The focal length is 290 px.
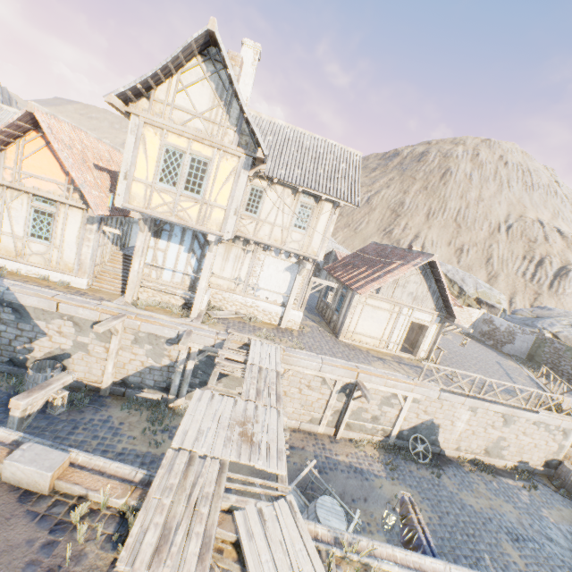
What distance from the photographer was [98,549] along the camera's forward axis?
402 cm

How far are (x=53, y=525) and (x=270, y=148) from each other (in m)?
14.1

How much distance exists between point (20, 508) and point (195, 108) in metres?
10.6

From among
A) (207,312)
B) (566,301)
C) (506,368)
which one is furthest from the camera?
(566,301)

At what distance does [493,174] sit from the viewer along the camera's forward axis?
7388 cm

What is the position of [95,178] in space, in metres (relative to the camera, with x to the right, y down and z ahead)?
(-7.93, -4.48, 11.89)

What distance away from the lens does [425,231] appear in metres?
61.0

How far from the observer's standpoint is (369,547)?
4984 millimetres

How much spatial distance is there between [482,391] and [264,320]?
446 inches

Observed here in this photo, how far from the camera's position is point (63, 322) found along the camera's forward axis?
10641 millimetres

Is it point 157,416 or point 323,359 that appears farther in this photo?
point 323,359

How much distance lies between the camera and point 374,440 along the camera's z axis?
13.6 metres

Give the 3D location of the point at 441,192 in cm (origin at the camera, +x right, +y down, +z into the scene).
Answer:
(3758, -2263, 6931)

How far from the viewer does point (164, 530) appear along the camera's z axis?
13.9ft

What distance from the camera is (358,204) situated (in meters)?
13.7

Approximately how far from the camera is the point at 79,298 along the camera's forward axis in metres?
11.1

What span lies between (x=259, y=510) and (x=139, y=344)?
8.31 metres

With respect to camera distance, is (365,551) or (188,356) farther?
(188,356)

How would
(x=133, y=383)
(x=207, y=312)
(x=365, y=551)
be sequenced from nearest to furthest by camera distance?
(x=365, y=551) → (x=133, y=383) → (x=207, y=312)

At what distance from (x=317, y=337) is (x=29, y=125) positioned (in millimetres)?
14826

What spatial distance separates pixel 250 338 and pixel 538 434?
1605 cm

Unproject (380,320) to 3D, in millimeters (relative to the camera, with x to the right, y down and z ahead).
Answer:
(5363, 1957, 16266)

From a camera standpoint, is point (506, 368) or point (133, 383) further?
point (506, 368)
